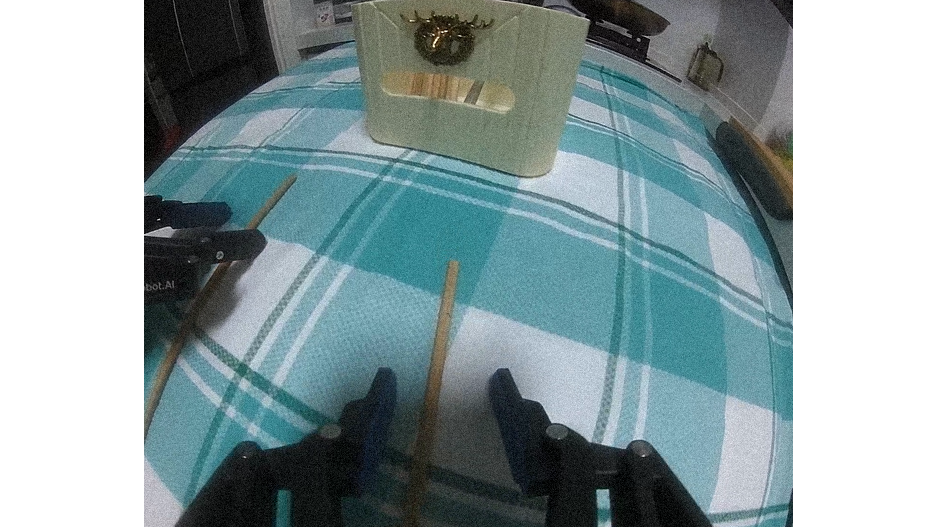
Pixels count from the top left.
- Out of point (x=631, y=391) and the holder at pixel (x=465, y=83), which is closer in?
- Point (x=631, y=391)
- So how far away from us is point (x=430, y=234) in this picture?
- Roughly 0.165 m
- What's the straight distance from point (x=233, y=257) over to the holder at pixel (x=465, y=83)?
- Roughly 0.175 m
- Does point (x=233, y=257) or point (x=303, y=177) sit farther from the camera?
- Point (x=303, y=177)
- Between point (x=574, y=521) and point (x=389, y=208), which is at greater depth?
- Point (x=389, y=208)
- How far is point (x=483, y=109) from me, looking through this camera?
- Roughly 0.171 m
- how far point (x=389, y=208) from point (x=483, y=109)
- Roughly 0.089 m
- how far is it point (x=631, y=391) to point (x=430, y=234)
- Roughly 0.137 m
